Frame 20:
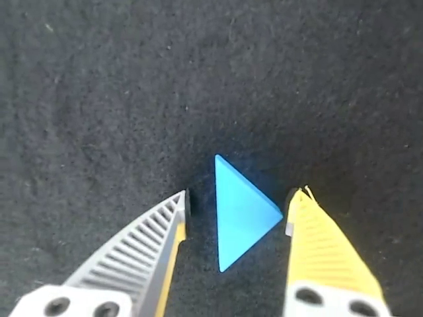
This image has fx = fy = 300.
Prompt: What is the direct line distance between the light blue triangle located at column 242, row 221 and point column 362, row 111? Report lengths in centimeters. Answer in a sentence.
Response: The straight-line distance between the light blue triangle located at column 242, row 221 and point column 362, row 111 is 5.9 cm.

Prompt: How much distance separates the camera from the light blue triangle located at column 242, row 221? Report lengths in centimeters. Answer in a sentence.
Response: The light blue triangle located at column 242, row 221 has a depth from the camera of 11.7 cm.

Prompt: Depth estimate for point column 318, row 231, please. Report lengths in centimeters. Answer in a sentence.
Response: Along the camera's viewing axis, point column 318, row 231 is 9.8 cm out.

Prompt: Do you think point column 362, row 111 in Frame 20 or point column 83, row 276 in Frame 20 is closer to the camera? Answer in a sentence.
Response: Of point column 83, row 276 in Frame 20 and point column 362, row 111 in Frame 20, the one nearer the lens is point column 83, row 276 in Frame 20.

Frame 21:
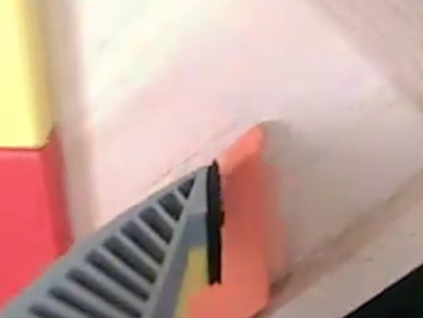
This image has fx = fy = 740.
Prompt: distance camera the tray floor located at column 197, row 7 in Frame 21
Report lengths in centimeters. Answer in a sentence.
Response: The range from the camera to the tray floor located at column 197, row 7 in Frame 21 is 12.4 cm.

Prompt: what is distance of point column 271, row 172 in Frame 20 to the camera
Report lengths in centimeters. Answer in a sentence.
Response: From where the picture was taken, point column 271, row 172 in Frame 20 is about 11.5 cm away.

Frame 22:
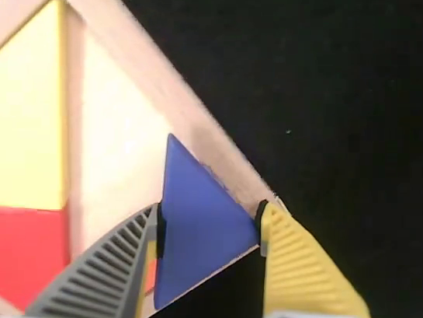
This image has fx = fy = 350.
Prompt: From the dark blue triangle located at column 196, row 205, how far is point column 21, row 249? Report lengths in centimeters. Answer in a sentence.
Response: The distance from the dark blue triangle located at column 196, row 205 to point column 21, row 249 is 8.2 cm.

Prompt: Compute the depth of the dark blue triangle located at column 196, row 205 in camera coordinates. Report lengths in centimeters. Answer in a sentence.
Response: Along the camera's viewing axis, the dark blue triangle located at column 196, row 205 is 12.2 cm out.

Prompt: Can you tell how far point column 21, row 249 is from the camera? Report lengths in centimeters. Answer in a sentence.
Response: The camera is separated from point column 21, row 249 by 14.5 cm.

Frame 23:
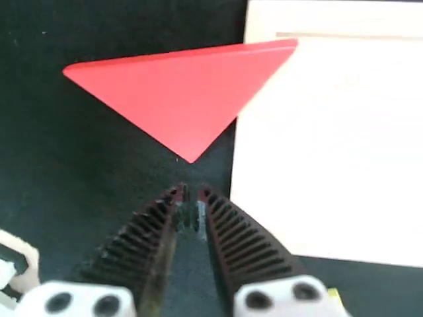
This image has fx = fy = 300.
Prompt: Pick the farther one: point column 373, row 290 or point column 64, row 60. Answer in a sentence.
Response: Comparing point column 64, row 60 and point column 373, row 290, the more distant object is point column 373, row 290.

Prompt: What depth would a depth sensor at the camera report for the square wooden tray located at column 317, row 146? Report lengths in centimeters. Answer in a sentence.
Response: Seen from the camera, the square wooden tray located at column 317, row 146 lies at a depth of 14.7 cm.

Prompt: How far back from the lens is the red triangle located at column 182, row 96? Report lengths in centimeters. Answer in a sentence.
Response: The estimated depth of the red triangle located at column 182, row 96 from the camera is 13.5 cm.

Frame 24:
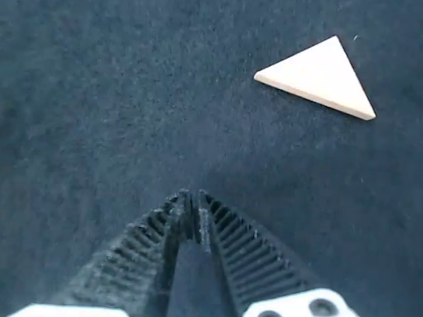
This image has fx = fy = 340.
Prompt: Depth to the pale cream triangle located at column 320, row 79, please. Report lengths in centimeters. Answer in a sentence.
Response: From where the picture was taken, the pale cream triangle located at column 320, row 79 is about 13.4 cm away.

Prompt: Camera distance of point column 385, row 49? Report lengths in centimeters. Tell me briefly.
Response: The depth of point column 385, row 49 is 13.9 cm.

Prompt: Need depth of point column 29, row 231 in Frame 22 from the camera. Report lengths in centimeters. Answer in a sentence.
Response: Along the camera's viewing axis, point column 29, row 231 in Frame 22 is 14.2 cm out.

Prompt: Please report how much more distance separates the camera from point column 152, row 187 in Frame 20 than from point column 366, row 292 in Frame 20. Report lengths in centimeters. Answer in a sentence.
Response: The range offset of point column 152, row 187 in Frame 20 beyond point column 366, row 292 in Frame 20 is 3.7 cm.

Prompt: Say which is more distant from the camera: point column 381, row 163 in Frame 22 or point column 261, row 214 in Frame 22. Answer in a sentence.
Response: Seen from the camera, of point column 381, row 163 in Frame 22 and point column 261, row 214 in Frame 22 the further one is point column 381, row 163 in Frame 22.

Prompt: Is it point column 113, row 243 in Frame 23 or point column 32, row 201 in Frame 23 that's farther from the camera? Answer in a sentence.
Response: Between point column 113, row 243 in Frame 23 and point column 32, row 201 in Frame 23, the more distant from the lens is point column 32, row 201 in Frame 23.

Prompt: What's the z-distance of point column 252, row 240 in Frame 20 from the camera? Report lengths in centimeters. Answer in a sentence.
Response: From the look of it, point column 252, row 240 in Frame 20 is 11.9 cm from the camera.

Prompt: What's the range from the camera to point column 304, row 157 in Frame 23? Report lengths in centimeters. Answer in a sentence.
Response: The depth of point column 304, row 157 in Frame 23 is 15.0 cm.

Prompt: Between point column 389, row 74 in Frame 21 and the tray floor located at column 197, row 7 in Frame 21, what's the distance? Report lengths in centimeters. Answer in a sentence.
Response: The estimated distance from the tray floor located at column 197, row 7 in Frame 21 to point column 389, row 74 in Frame 21 is 3.5 cm.

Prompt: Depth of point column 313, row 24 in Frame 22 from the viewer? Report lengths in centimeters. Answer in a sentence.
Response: From the lens, point column 313, row 24 in Frame 22 is about 12.0 cm away.

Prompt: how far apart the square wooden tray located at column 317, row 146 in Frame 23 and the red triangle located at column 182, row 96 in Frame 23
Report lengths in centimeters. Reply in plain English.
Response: Straight-line distance, the square wooden tray located at column 317, row 146 in Frame 23 to the red triangle located at column 182, row 96 in Frame 23: 7.0 cm.

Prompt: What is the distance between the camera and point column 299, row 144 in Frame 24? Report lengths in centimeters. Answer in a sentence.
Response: Seen from the camera, point column 299, row 144 in Frame 24 lies at a depth of 13.9 cm.

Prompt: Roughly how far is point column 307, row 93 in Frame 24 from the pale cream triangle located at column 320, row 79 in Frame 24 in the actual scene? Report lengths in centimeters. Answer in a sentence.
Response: Taking depth into account, point column 307, row 93 in Frame 24 and the pale cream triangle located at column 320, row 79 in Frame 24 are 0.7 cm apart.

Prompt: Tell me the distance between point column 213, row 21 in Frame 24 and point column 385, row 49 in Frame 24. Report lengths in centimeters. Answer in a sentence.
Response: distance from point column 213, row 21 in Frame 24 to point column 385, row 49 in Frame 24 is roughly 7.2 cm

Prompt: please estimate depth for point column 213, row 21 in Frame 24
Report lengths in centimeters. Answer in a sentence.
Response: The distance from the camera to point column 213, row 21 in Frame 24 is 13.8 cm.

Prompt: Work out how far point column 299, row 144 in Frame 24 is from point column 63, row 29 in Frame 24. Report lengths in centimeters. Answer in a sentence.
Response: Measured in 3D, the distance from point column 299, row 144 in Frame 24 to point column 63, row 29 in Frame 24 is 10.5 cm.

